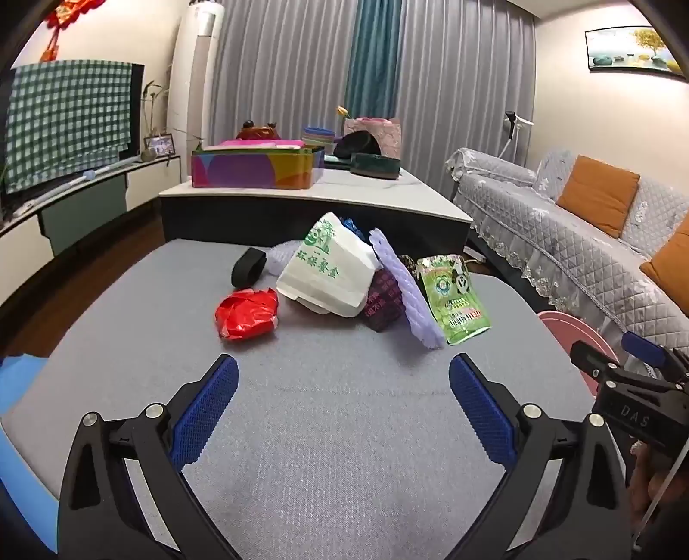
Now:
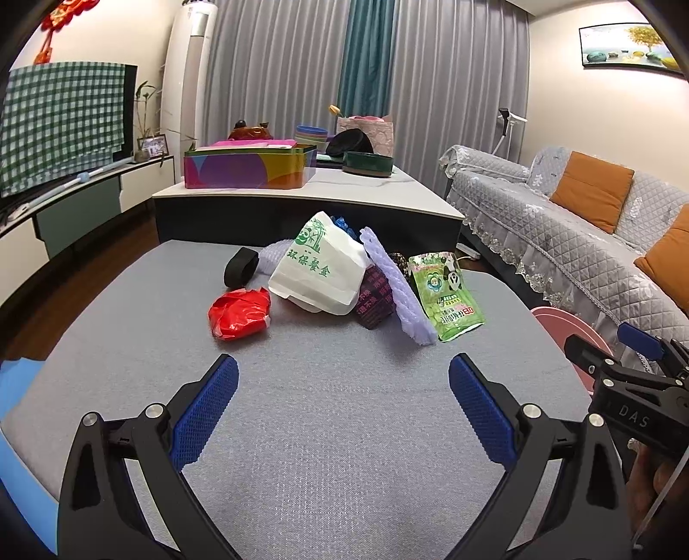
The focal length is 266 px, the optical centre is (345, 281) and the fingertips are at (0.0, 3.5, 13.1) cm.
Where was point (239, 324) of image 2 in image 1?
[247, 324]
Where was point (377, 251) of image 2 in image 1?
[386, 253]
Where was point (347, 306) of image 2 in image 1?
[355, 308]
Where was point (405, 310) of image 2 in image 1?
[414, 313]
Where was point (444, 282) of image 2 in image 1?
[452, 285]
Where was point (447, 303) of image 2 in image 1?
[455, 306]
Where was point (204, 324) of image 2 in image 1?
[211, 324]
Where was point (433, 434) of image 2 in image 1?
[439, 436]
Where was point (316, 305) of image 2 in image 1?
[324, 307]
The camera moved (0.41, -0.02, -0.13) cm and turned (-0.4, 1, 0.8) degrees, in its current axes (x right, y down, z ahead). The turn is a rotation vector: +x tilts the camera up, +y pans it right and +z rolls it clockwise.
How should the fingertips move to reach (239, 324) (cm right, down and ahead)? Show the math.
Match in image 1: (247, 324)
Lens distortion: small
Without the rotation = (247, 324) rotated by (0.4, -1, -0.8) degrees = (242, 324)
Parallax in x = 242 − 239 = 3 px, too small to triangulate
Estimated depth ≈ 25.1 cm
Right of the camera ≈ -10.6 cm
Down from the camera ≈ 4.4 cm
From the fingertips = (right, down, depth) − fingertips = (-10.6, 4.4, 25.1) − (0.0, 3.5, 13.1) = (-10.6, 0.9, 12.0) cm
Between the fingers? no
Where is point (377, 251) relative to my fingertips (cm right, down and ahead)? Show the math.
Match in image 1: (386, 253)
Lens distortion: small
Without the rotation = (386, 253) rotated by (0.4, -1, -0.8) degrees = (381, 251)
Parallax in x = 381 − 377 = 4 px, too small to triangulate
Estimated depth ≈ 29.3 cm
Right of the camera = (x − centre x) × depth ÷ focal length = (377 − 345) × 29.3 ÷ 266 = 3.5 cm
Down from the camera = (y − centre y) × depth ÷ focal length = (251 − 281) × 29.3 ÷ 266 = -3.3 cm
From the fingertips = (right, down, depth) − fingertips = (3.5, -3.3, 29.3) − (0.0, 3.5, 13.1) = (3.5, -6.8, 16.2) cm
Between the fingers? no
